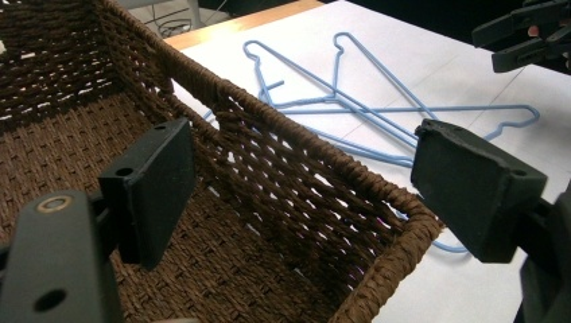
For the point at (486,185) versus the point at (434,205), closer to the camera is the point at (486,185).
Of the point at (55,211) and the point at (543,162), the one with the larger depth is the point at (543,162).
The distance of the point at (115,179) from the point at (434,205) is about 92 mm.
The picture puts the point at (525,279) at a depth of 69 mm.
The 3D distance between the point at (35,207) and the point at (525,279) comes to 114 mm.
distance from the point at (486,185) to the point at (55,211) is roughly 102 mm
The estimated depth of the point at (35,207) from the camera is 65 mm.
